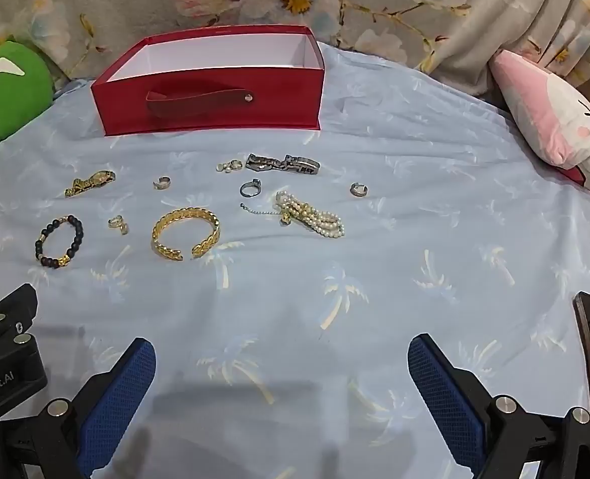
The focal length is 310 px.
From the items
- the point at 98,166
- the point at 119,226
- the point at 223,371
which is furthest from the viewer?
the point at 98,166

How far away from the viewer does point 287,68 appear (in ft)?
1.14

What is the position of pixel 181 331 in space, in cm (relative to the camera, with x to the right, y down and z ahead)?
(-7.6, 6.2, 19.4)

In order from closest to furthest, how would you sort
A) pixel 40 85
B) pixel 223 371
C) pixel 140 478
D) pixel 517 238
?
pixel 140 478 < pixel 223 371 < pixel 517 238 < pixel 40 85

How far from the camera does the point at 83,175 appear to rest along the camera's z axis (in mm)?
322

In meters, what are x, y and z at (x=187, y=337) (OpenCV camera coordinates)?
(-0.071, 0.065, 0.192)

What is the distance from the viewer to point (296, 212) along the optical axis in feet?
0.92

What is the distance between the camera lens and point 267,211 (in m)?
0.29

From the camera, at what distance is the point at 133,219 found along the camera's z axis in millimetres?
269

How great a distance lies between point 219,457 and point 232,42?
63.3 centimetres

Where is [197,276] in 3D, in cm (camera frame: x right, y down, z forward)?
(-7.4, 2.8, 22.8)

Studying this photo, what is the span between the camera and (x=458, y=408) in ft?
0.23

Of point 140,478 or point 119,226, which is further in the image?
point 119,226

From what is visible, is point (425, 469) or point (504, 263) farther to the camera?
point (504, 263)

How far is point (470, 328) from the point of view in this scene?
211 millimetres

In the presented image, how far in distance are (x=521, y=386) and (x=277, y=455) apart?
0.19 meters

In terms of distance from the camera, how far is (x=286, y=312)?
21.4cm

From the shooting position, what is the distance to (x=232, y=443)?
0.15m

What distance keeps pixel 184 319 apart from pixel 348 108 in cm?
42.3

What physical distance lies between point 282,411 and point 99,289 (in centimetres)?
16.6

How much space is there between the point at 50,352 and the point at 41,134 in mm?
465

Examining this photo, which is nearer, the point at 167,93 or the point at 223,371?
the point at 223,371

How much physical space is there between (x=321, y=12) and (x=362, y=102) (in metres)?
0.27
